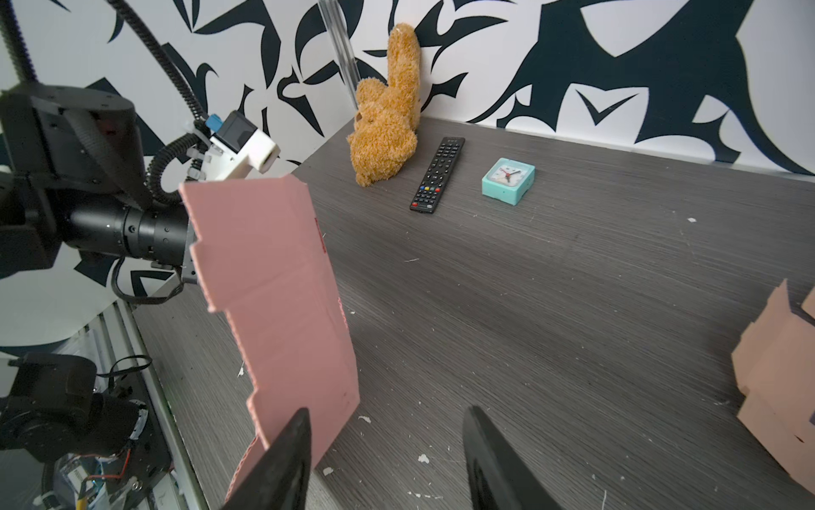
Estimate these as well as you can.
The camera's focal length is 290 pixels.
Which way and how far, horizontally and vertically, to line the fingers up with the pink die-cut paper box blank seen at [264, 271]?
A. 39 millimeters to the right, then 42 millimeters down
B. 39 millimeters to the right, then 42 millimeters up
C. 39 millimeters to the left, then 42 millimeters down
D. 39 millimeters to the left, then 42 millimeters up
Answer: D
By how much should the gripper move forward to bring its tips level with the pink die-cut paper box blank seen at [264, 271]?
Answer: 20 millimeters.
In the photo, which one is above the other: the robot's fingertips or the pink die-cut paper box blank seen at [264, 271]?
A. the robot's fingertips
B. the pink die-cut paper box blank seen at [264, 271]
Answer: B
